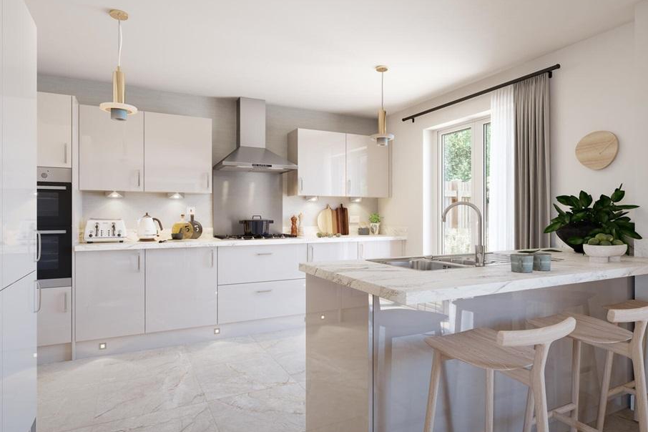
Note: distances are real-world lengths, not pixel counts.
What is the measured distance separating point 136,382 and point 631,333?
119 inches

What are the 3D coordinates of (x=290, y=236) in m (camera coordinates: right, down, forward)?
(-0.37, 0.23, 4.58)

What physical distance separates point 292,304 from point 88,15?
2890 millimetres

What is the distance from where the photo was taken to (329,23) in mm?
2736

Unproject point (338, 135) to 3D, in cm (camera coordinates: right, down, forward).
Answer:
(17, -94, 474)

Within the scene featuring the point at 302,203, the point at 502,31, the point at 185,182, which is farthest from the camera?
the point at 302,203

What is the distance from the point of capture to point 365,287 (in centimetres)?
149

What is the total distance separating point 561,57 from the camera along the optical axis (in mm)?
3053

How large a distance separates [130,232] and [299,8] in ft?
8.99

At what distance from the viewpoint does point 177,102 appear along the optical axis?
4280 millimetres

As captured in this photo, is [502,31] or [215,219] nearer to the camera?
[502,31]

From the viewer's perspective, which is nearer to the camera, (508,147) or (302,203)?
(508,147)

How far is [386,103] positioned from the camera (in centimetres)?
461

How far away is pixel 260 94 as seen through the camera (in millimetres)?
4276

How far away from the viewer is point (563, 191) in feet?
9.89

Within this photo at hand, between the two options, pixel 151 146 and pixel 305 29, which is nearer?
pixel 305 29

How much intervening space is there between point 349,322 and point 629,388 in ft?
5.39

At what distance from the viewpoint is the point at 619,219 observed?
238cm

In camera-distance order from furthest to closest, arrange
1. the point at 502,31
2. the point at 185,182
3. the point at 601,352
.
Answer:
the point at 185,182 → the point at 502,31 → the point at 601,352

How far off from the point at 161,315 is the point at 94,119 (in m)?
1.82

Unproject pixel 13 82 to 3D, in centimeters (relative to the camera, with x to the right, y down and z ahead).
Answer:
(-124, -53, 169)

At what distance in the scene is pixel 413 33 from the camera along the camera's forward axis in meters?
2.87

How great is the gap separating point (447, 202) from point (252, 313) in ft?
7.81
